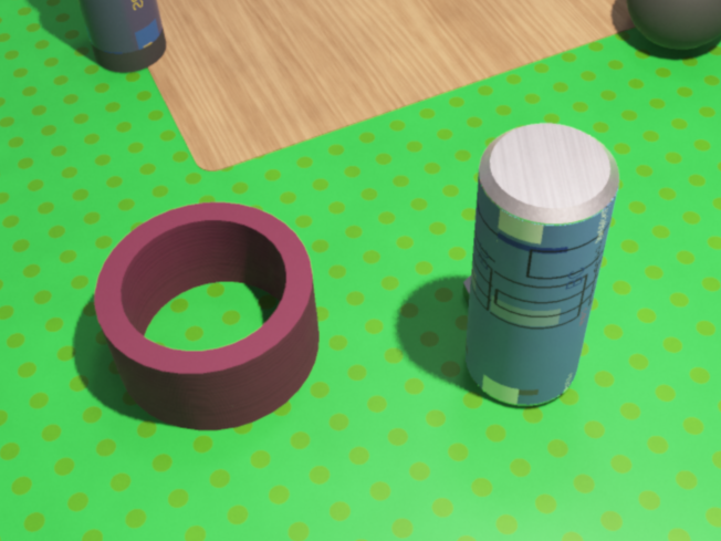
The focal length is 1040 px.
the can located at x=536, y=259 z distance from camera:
39.7 centimeters
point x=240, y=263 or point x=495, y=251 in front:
point x=495, y=251
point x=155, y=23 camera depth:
63.2 centimeters
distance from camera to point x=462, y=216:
55.9 centimeters
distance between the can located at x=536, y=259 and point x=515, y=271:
1.3 centimeters
